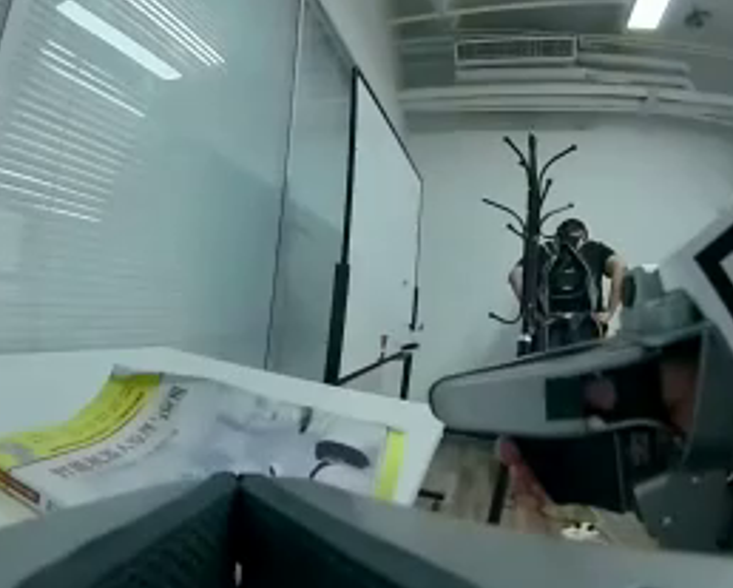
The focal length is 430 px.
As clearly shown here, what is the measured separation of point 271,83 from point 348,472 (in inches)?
52.99

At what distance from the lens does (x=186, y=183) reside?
937mm

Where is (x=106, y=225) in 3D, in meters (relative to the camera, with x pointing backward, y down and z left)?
(-0.708, -0.130, 0.490)

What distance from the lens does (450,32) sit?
10.277 ft

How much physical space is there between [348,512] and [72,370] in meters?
0.592

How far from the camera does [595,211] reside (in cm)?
323.2

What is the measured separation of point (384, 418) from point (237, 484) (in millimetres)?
498

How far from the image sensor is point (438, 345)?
3.421m

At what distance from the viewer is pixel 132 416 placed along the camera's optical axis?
1.019ft

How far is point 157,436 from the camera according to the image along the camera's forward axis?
295 millimetres

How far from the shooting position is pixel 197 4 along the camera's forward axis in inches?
35.28

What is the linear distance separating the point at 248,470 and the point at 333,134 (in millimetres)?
1869

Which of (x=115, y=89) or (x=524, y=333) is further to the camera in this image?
(x=524, y=333)

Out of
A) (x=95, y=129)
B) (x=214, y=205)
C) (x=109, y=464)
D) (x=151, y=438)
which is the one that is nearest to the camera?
(x=109, y=464)

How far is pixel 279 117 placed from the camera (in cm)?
138.4

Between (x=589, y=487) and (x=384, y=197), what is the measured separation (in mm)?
1347

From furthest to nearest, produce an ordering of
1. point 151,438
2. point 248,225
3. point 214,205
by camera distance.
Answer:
point 248,225, point 214,205, point 151,438

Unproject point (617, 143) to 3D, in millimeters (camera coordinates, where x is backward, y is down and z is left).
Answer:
(-3206, -1099, -1991)

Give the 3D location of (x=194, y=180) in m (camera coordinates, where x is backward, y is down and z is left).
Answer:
(-0.970, -0.283, 0.413)

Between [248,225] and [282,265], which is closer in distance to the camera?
[248,225]

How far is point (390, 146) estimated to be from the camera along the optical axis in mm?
1526

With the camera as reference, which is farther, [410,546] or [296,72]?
[296,72]

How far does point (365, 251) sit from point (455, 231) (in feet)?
7.624
